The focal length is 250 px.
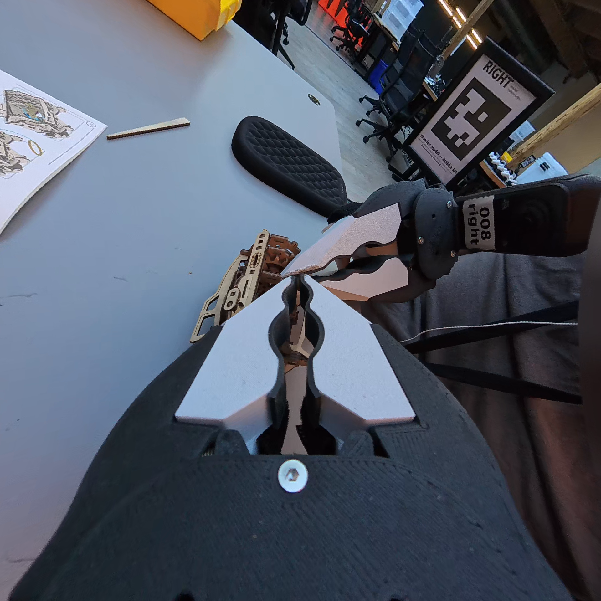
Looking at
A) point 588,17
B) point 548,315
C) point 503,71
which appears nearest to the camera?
point 548,315

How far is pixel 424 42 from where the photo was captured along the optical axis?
2.800 metres

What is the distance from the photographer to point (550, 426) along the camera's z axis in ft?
0.672

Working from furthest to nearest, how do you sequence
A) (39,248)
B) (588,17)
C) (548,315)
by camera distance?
(588,17)
(548,315)
(39,248)

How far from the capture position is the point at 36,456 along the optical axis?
120 mm

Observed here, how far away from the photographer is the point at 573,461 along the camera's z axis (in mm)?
192

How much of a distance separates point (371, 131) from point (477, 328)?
4.198 m

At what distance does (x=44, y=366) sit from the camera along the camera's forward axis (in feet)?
0.444

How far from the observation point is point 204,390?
0.072 m

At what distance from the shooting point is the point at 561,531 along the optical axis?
0.190 meters

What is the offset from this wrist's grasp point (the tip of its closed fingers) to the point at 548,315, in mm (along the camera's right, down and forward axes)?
(223, 28, 74)

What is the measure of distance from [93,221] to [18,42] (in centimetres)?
19.6

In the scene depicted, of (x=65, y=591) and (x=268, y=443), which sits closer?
(x=65, y=591)

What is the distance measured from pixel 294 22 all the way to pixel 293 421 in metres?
5.738

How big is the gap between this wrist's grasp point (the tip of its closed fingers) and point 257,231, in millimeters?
144

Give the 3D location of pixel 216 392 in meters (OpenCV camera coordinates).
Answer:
(-0.024, 0.026, 0.071)

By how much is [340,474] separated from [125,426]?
0.053 metres

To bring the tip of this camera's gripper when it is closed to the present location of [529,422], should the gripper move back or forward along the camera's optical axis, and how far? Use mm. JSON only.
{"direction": "forward", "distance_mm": 62}

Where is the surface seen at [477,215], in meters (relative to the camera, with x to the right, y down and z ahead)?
(0.136, -0.066, 0.194)

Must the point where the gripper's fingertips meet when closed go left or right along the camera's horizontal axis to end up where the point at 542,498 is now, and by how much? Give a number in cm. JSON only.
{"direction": "right", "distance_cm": 19.2}

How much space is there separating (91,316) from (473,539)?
0.651ft

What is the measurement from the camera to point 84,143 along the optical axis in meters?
0.209

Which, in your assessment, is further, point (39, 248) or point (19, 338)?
point (39, 248)

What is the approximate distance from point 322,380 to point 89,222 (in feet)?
0.686

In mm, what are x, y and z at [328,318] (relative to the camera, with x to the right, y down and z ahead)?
(11, 7, 99)

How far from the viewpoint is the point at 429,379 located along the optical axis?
0.074 m

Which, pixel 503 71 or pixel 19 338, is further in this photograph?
pixel 503 71
